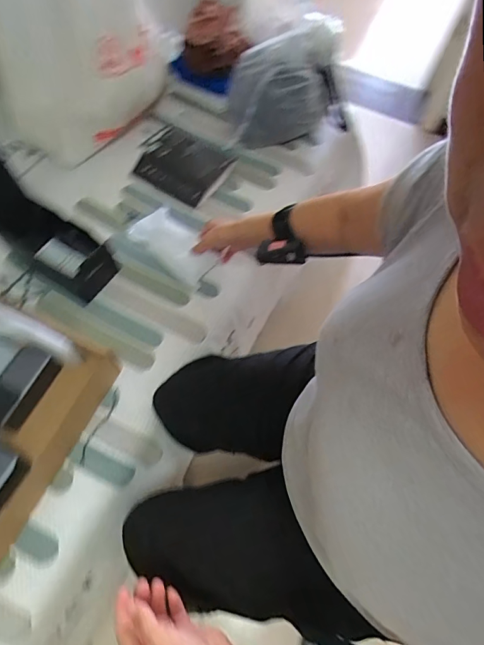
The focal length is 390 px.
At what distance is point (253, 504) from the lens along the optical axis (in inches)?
23.55

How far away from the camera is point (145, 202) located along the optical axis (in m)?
0.844

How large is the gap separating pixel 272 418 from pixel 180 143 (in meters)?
0.653

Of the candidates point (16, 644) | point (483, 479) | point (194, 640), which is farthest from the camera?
point (16, 644)

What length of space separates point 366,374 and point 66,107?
0.901 m

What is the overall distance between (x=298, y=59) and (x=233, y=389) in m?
0.731

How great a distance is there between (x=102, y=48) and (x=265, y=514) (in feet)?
2.883

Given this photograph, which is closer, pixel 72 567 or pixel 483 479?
pixel 483 479

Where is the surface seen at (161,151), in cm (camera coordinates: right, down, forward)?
(-18.1, -38.2, 88.4)

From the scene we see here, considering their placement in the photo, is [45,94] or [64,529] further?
[45,94]

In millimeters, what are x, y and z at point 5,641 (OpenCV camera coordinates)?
(-312, 420, 516)

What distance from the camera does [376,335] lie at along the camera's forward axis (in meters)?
0.313

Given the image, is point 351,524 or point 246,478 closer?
point 351,524

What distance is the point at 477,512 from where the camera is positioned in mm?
206

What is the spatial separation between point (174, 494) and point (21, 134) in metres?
0.894

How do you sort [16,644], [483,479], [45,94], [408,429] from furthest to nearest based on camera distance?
[45,94] > [16,644] > [408,429] > [483,479]

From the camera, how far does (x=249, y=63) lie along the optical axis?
0.873 m

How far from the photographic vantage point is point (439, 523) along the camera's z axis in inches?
8.79

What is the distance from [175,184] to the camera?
855 mm

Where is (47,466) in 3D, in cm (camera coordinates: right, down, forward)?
(-29.6, 21.9, 59.6)

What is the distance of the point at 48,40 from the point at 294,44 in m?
0.496

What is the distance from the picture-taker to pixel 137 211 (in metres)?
0.836

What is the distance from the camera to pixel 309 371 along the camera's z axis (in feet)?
1.945
